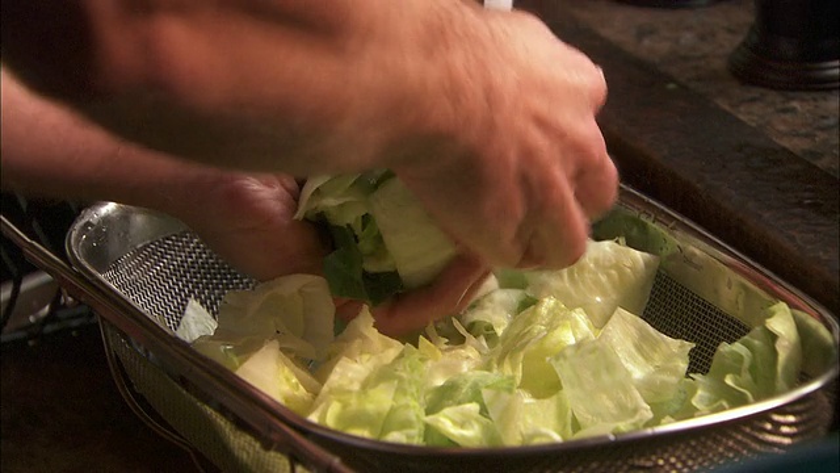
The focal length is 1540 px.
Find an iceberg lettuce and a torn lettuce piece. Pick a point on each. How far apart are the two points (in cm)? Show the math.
Iceberg lettuce: pixel (599, 280), depth ≈ 68.5 cm
Torn lettuce piece: pixel (374, 235), depth ≈ 62.4 cm
Gap in the image plane ≈ 10.0 cm
Depth gap = 68.5 − 62.4 = 6.1 cm
Straight-line distance = √(gap in the image plane² + depth gap²) = √(10.0² + 6.1²) = 11.7 cm
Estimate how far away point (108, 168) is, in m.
0.609
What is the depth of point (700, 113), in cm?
80.8
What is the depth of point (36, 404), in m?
0.763
